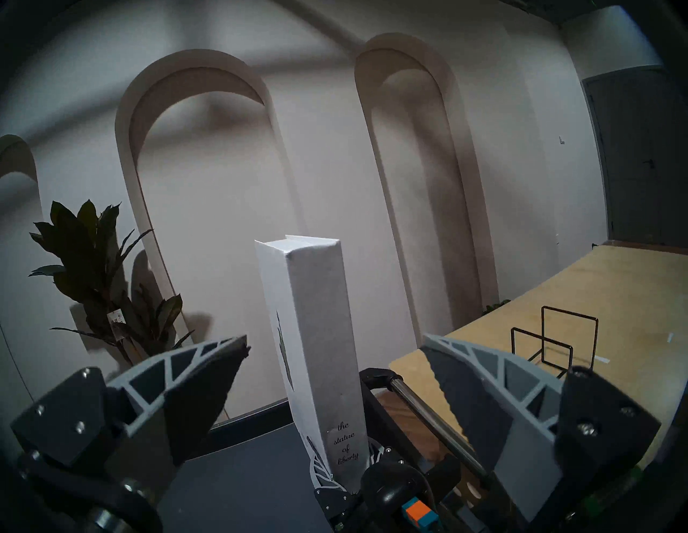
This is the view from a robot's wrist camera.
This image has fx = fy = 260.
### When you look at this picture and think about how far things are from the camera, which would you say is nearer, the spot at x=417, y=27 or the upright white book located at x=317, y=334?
upright white book located at x=317, y=334

